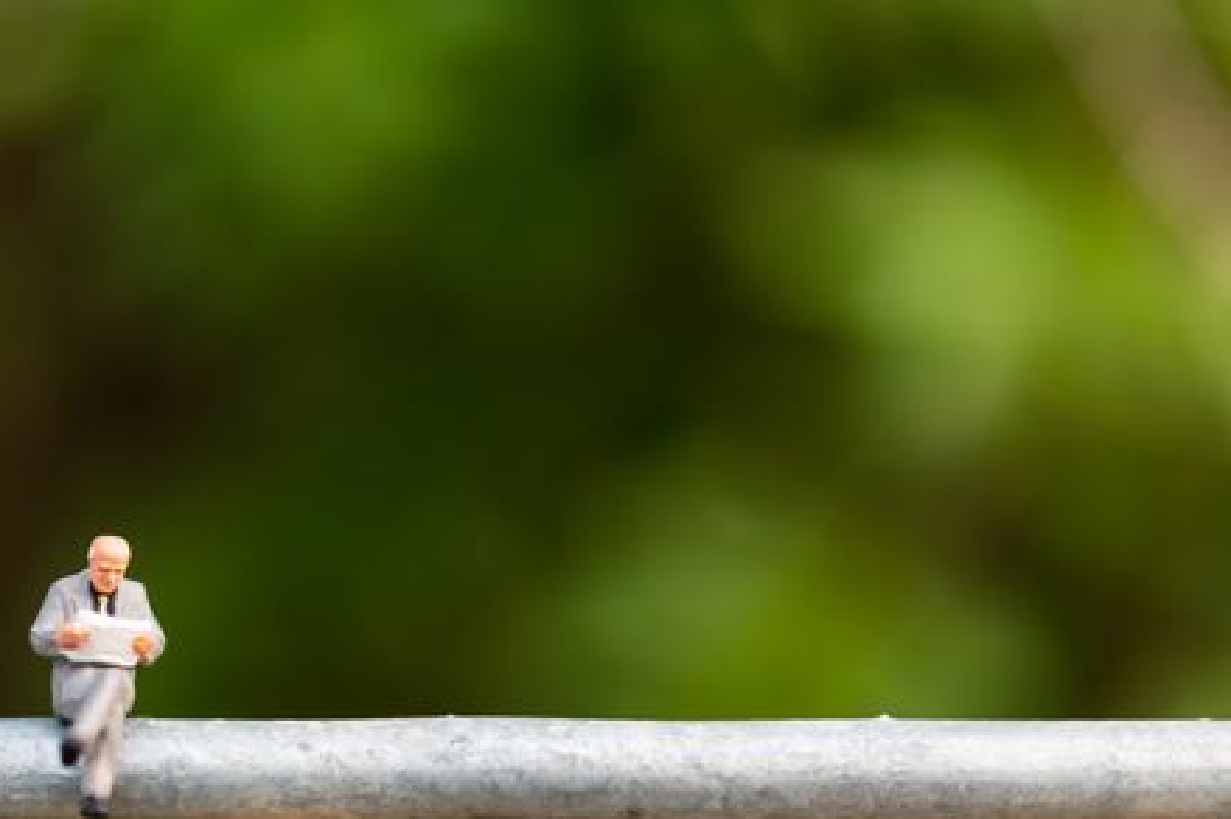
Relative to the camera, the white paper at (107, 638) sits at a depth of 19 centimeters.
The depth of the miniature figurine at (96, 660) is 19 centimeters.
